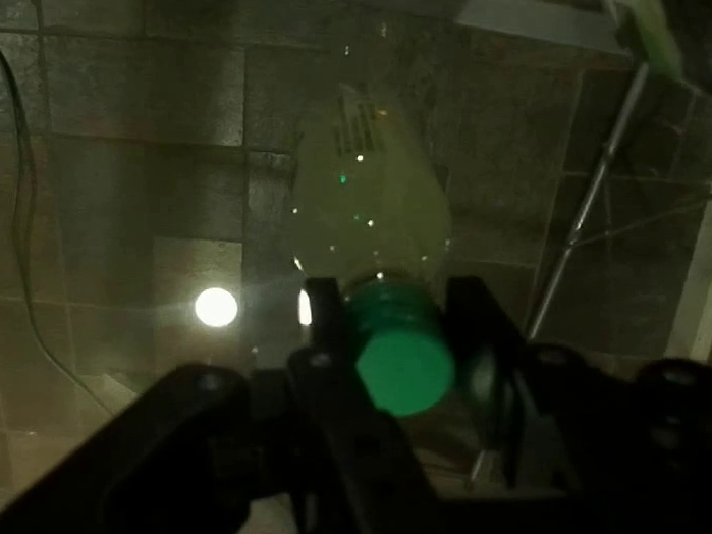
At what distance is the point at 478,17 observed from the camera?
0.320 metres

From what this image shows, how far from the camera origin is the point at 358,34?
309 mm

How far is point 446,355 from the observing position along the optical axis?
0.162m

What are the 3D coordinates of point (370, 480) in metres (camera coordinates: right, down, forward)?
(0.001, 0.026, 0.092)

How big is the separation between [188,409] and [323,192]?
0.378 ft

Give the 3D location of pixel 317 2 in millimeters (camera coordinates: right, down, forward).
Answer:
(-17, -116, 325)

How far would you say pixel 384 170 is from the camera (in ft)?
0.700

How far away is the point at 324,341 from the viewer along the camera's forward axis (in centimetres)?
13.7

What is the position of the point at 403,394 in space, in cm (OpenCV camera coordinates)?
(1.0, 2.8, 16.5)

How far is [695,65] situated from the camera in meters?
0.228

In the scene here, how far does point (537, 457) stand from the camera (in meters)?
0.123

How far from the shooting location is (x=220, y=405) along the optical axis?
0.114 metres

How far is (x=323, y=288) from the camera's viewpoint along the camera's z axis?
16.1 centimetres

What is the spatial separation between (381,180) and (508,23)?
0.483ft
